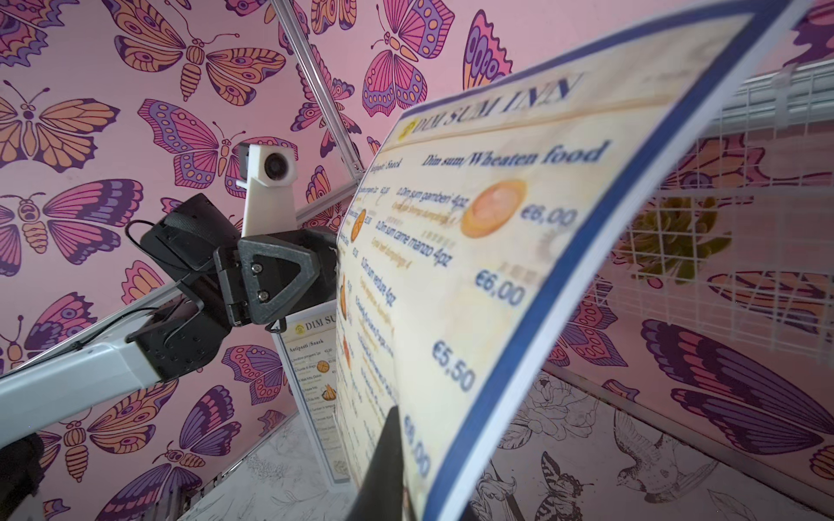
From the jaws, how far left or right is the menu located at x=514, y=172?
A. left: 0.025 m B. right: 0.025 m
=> B
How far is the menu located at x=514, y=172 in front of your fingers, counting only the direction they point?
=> 0.010 m.
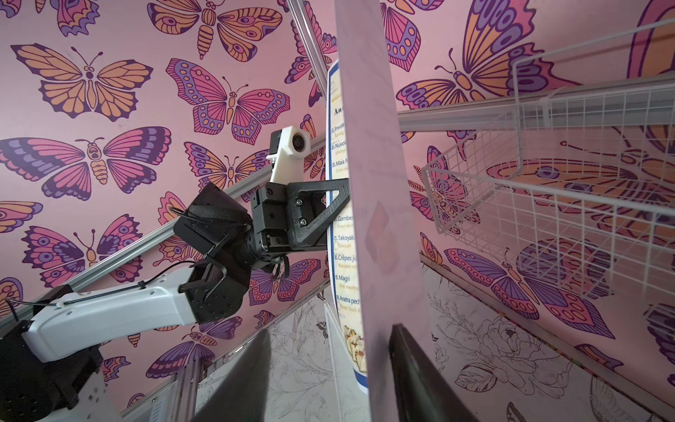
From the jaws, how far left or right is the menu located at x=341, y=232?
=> Right: 0.008 m.
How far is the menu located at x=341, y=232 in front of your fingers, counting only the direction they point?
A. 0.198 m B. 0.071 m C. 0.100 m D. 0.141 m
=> D
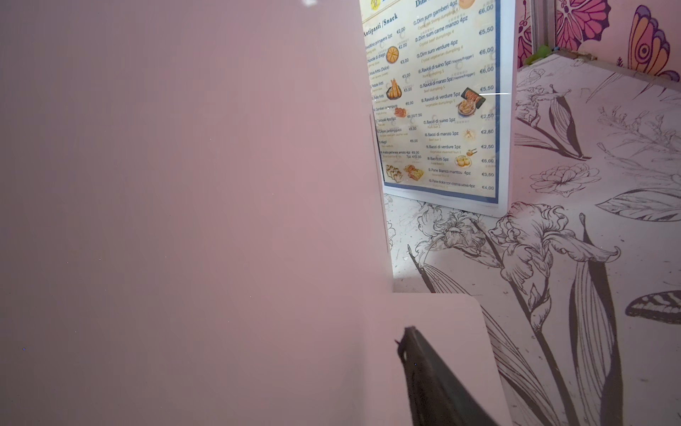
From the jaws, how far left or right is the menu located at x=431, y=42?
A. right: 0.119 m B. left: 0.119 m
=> A
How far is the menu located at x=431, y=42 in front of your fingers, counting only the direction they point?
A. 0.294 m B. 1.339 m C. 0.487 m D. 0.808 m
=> A
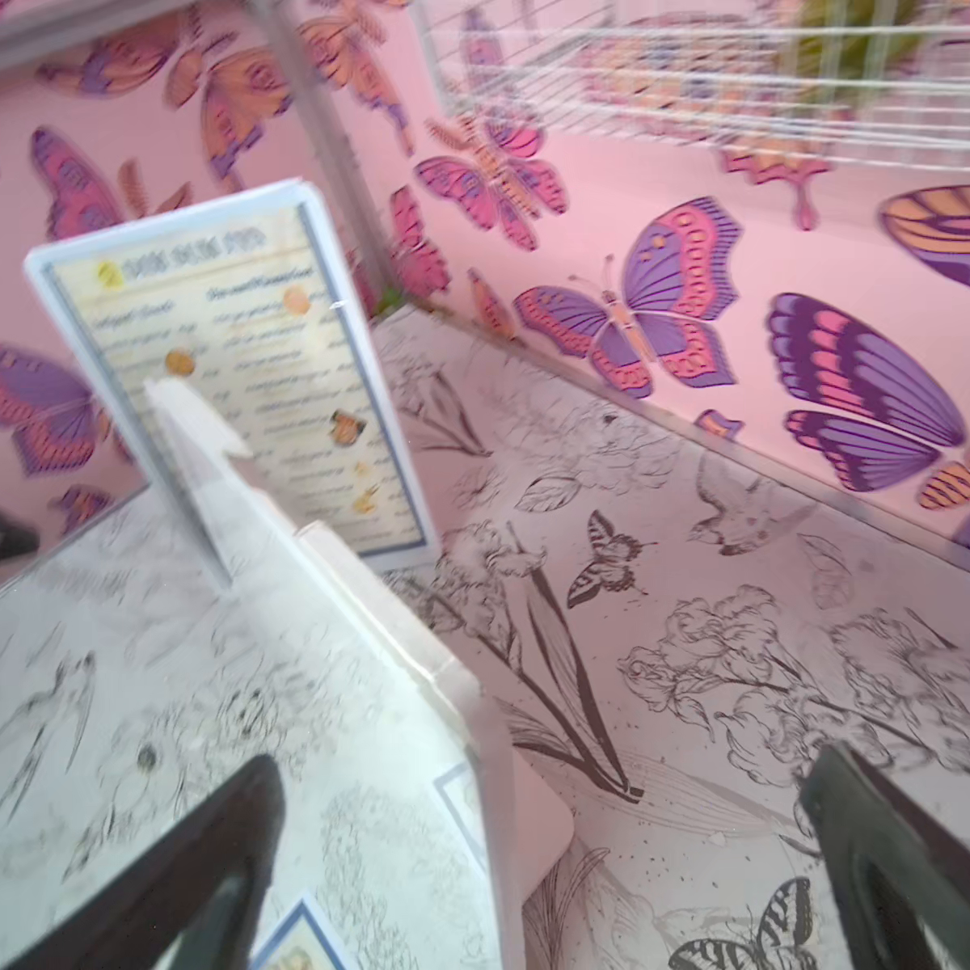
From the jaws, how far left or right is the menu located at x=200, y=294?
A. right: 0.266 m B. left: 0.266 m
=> B
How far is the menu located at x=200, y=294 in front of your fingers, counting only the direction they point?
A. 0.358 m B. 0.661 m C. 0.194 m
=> A
